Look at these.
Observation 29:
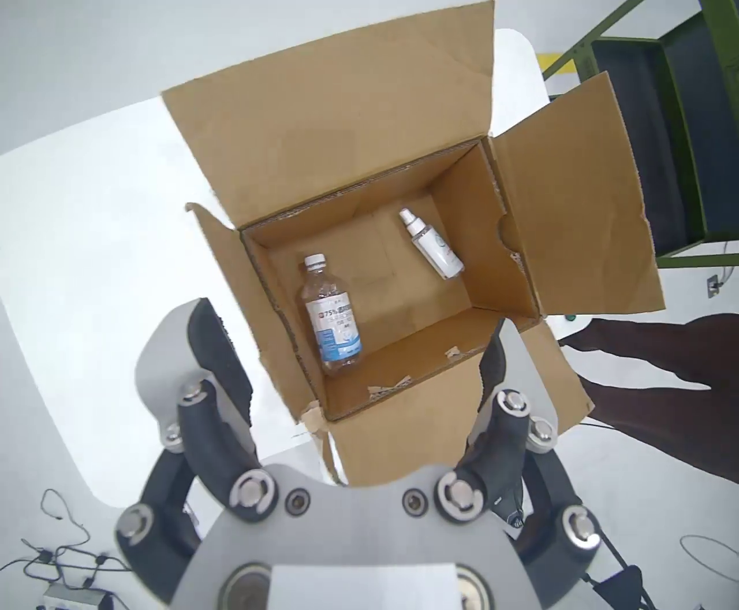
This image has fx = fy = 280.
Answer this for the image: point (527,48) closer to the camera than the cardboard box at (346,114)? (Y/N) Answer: N
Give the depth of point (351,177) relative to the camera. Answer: It's 286 mm away.
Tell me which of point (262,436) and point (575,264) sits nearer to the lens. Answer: Point (575,264) is nearer.
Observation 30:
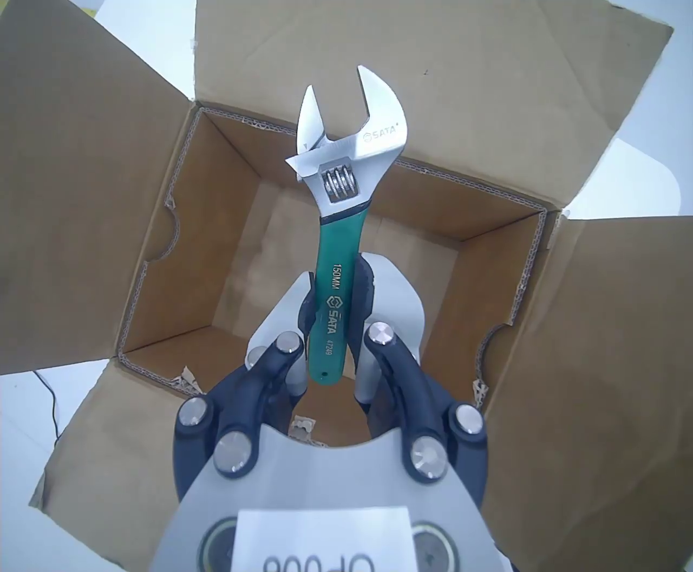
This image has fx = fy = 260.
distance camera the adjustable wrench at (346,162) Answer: Approximately 103 mm.
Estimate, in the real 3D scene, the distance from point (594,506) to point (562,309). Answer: Approximately 117 mm.
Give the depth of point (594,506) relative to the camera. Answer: It's about 117 mm away.
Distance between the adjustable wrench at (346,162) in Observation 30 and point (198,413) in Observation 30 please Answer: About 98 mm.
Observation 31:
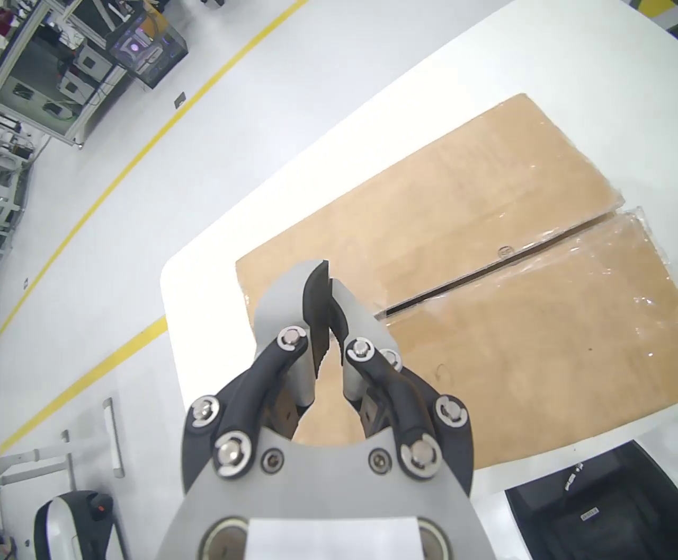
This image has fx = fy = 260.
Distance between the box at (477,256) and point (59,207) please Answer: 3753 mm or so.
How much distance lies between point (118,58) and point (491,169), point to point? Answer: Best guess: 2939 mm.
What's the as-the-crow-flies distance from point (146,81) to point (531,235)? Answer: It's about 2997 mm.
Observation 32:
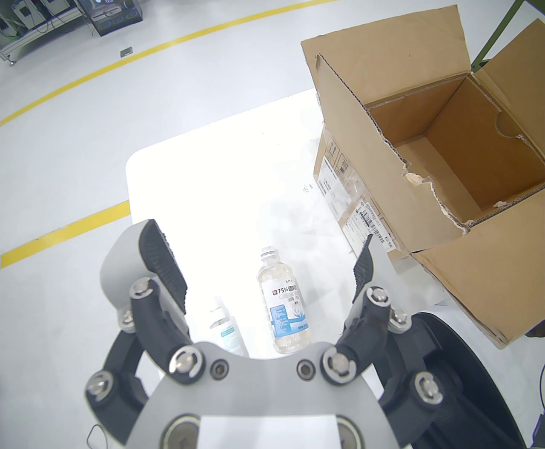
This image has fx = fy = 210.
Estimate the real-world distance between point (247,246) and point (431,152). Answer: Close to 479 mm.
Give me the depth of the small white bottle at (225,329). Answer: Looks like 354 mm.
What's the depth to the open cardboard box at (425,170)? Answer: Approximately 444 mm.
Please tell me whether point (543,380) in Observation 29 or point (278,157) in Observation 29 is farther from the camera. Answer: The more distant is point (543,380) in Observation 29.
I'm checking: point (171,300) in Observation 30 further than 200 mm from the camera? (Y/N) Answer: Y
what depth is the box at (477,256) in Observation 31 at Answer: Looks like 176 mm.
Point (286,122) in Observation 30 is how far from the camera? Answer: 200 mm, roughly.
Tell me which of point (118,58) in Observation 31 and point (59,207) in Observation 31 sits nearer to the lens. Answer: Point (118,58) in Observation 31 is closer.
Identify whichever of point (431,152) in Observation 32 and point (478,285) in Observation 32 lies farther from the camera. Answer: Farther: point (431,152) in Observation 32
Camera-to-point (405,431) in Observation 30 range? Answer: Looks like 61 mm.
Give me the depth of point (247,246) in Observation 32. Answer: 433 mm or so.
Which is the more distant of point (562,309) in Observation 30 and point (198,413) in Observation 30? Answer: Point (562,309) in Observation 30 is further away.
